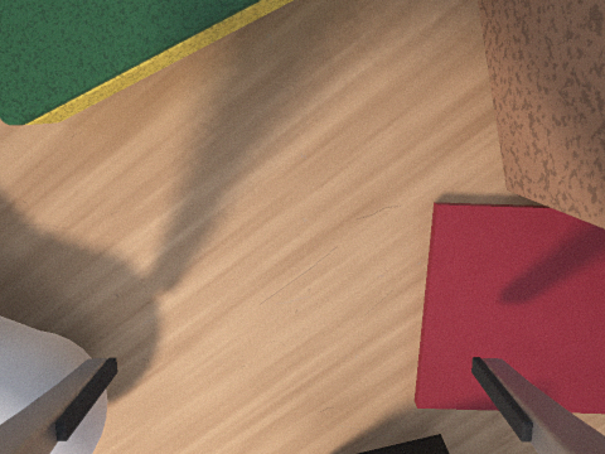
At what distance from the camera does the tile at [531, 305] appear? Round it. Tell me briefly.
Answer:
16 cm, roughly.
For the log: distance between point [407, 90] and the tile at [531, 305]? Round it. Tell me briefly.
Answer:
It comes to 8 cm.
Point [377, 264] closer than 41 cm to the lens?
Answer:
yes
